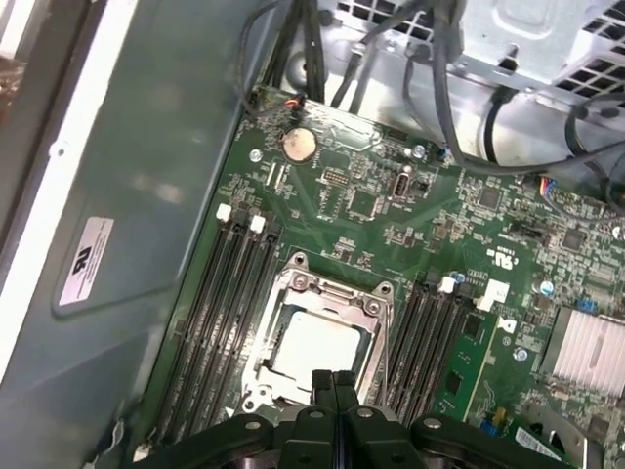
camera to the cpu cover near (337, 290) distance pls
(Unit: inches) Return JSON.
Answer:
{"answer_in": 9.1}
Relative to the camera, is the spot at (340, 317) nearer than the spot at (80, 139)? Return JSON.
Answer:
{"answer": false}
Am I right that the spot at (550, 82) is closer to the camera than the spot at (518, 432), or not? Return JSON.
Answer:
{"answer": true}
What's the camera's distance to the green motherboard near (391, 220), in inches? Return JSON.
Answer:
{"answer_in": 9.4}
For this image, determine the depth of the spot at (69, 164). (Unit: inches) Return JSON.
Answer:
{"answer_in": 3.5}
